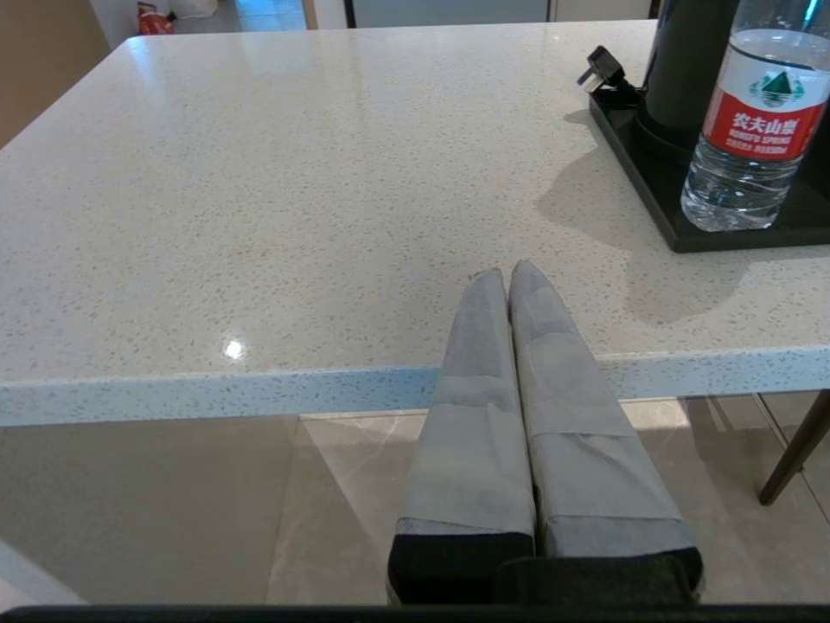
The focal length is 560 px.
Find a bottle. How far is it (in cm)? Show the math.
Pixel: (757, 120)
Edge pixels: (716, 85), (818, 129)
Span in pixels = √((818 - 716)² + (129 - 85)²) = 111 px
Real span ≈ 6.3 cm
Depth = focal length × real span / span in pixels = 560 × 6.3 / 111 = 31.8 cm
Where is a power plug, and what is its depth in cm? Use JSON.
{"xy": [603, 71], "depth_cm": 47.4}
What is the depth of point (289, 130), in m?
0.490
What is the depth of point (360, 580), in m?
1.112
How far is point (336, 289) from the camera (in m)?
0.344
